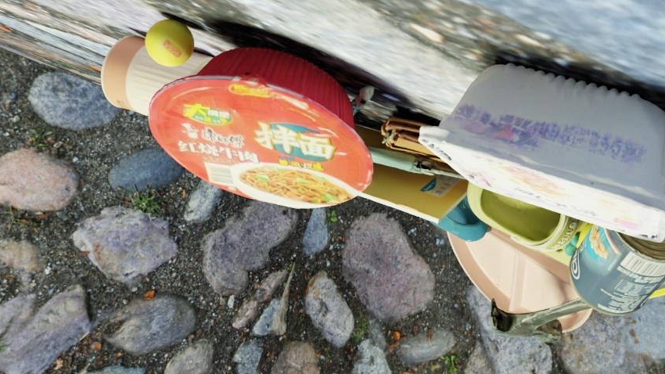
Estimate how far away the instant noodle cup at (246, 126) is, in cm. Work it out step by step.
Opposite edges: (150, 101), (372, 176)
Real size ≈ 20.3 cm
Apparent size = √((372 - 150)² + (176 - 101)²) = 234 px
Focal length ≈ 720 px
Distance = focal length · real size / apparent size = 720 · 20.3 / 234 = 62.5 cm
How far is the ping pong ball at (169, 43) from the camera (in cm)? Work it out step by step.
Opposite edges: (144, 43), (193, 43)
Real size ≈ 4.2 cm
Apparent size = 193 - 144 = 49 px
Distance = focal length · real size / apparent size = 720 · 4.2 / 49 = 61.7 cm
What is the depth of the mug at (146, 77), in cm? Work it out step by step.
Opposite edges: (111, 48), (198, 71)
Real size ≈ 10.0 cm
Apparent size = √((198 - 111)² + (71 - 48)²) = 90 px
Distance = focal length · real size / apparent size = 720 · 10.0 / 90 = 80.0 cm
